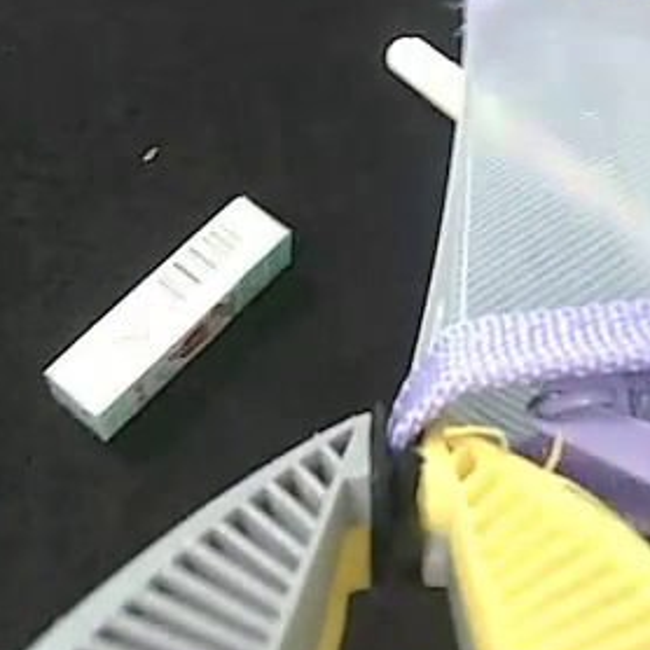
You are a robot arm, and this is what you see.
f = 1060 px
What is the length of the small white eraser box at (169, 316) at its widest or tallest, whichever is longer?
2.3 inches
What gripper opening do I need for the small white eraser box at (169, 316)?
0.8 inches
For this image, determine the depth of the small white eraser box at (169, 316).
8.9 inches
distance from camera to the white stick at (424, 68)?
11.2 inches
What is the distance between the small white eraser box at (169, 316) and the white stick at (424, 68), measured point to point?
3.9 inches
